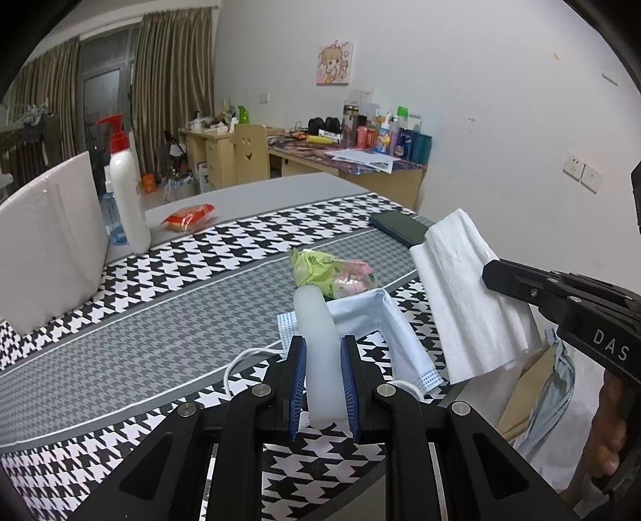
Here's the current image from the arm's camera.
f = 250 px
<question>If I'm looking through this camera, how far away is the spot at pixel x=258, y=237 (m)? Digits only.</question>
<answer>0.329</answer>
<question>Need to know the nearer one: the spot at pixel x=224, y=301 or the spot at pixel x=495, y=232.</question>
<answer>spot at pixel x=224, y=301</answer>
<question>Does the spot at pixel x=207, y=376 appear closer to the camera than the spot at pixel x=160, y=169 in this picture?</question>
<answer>Yes.</answer>
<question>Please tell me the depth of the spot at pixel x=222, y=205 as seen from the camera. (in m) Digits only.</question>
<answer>0.410</answer>
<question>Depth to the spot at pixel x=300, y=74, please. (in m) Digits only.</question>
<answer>1.323</answer>
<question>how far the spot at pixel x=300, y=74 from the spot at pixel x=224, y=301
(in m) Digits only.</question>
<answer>1.853</answer>
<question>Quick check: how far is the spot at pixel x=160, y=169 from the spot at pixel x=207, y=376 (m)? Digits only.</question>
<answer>3.441</answer>
